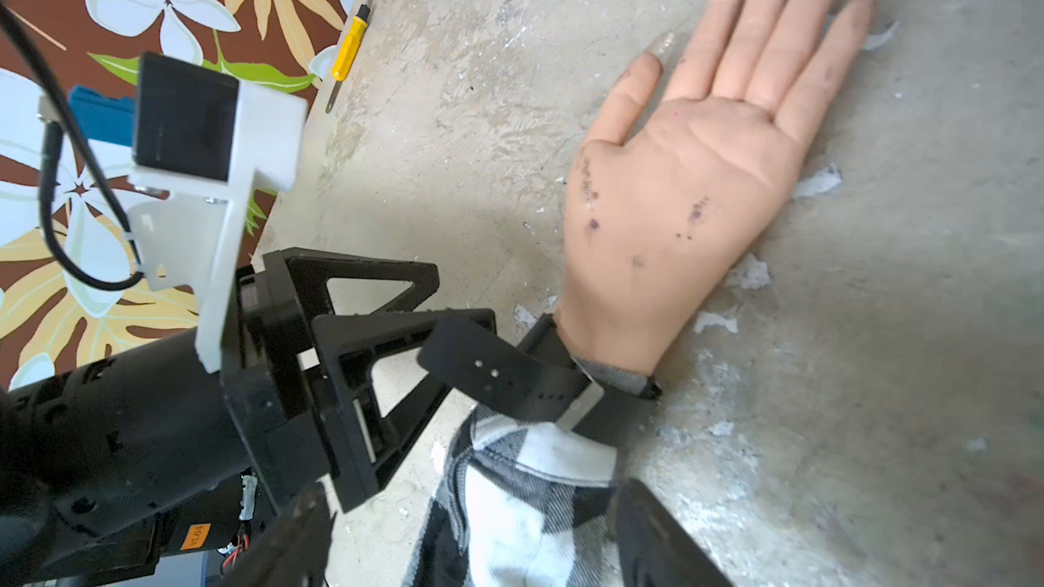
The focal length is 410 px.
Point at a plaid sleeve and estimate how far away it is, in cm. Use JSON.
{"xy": [506, 565], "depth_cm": 15.1}
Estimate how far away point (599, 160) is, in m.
0.180
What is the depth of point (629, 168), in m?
0.172
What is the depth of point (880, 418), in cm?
13.6
